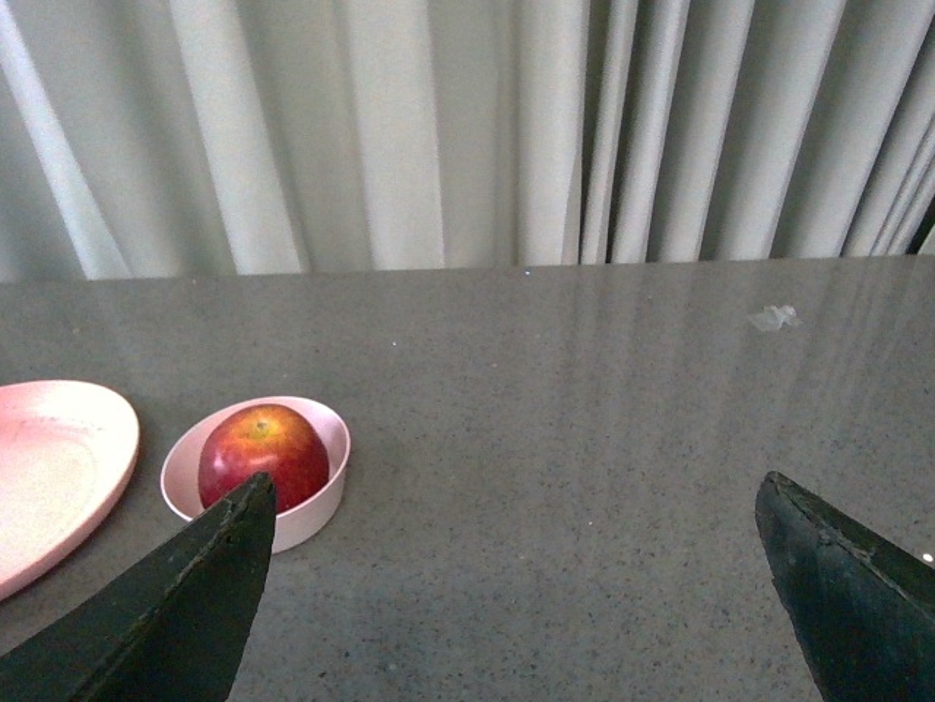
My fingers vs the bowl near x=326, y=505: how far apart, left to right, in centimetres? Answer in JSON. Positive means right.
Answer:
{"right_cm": -9.8}
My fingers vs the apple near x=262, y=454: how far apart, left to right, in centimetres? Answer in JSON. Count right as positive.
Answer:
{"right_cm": -13.0}
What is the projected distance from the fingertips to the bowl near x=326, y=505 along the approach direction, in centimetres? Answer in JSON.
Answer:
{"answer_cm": 19.6}
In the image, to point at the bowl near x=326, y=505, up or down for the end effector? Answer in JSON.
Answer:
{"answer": "down"}
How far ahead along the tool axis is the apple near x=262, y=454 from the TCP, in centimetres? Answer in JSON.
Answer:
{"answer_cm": 19.2}
